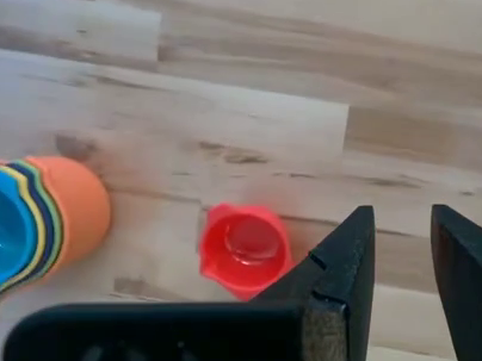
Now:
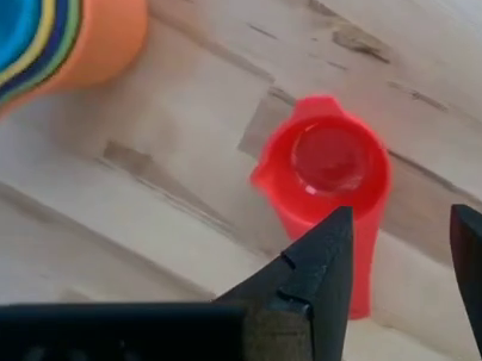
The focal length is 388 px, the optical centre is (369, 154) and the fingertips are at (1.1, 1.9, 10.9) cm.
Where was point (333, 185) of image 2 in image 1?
[260, 257]
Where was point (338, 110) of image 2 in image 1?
[233, 209]
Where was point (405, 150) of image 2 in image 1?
[304, 213]
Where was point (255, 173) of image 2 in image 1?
[202, 266]
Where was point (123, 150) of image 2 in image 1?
[125, 282]
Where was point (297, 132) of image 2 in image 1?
[222, 230]
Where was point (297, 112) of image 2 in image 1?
[210, 219]
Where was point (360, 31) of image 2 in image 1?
[240, 149]
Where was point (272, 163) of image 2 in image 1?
[212, 255]
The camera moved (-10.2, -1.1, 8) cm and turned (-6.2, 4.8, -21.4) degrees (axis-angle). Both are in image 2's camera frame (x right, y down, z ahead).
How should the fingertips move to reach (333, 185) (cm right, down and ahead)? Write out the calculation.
In image 1: (260, 257)
Lens distortion: small
Without the rotation = (260, 257) rotated by (6.2, -4.8, 21.4) degrees = (204, 163)
Parallax in x = 204 − 333 = -129 px
Pixels from centre = 204 − 369 = -165 px
Depth = (focal length × move right − pixels from centre × move ahead) / parallax = (388 × (-10.2) − (-165) × 8) / (-129) = (-3957.6 − (-1320)) / (-129) = -2637.6 / (-129) = 20.4 cm
Right of the camera = (x − centre x) × depth / focal length = (333 − 369) × 20.4 / 388 = -1.9 cm
Down from the camera = (y − centre y) × depth / focal length = (185 − 154) × 20.4 / 388 = 1.6 cm
Offset = (right, down, depth) − fingertips = (-1.9, 1.6, 20.4) − (1.1, 1.9, 10.9) = (-3.0, -0.3, 9.5) cm
Between the fingers? no
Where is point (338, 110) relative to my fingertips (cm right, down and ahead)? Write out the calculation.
In image 1: (233, 209)
Lens distortion: small
Without the rotation = (233, 209) rotated by (6.2, -4.8, 21.4) degrees = (193, 108)
Parallax in x = 193 − 338 = -145 px
Pixels from centre = 193 − 369 = -176 px
Depth = (focal length × move right − pixels from centre × move ahead) / parallax = (388 × (-10.2) − (-176) × 8) / (-145) = (-3957.6 − (-1408)) / (-145) = -2549.6 / (-145) = 17.6 cm
Right of the camera = (x − centre x) × depth / focal length = (338 − 369) × 17.6 / 388 = -1.4 cm
Down from the camera = (y − centre y) × depth / focal length = (110 − 154) × 17.6 / 388 = -2.0 cm
Offset = (right, down, depth) − fingertips = (-1.4, -2.0, 17.6) − (1.1, 1.9, 10.9) = (-2.5, -3.9, 6.7) cm
Between the fingers? no
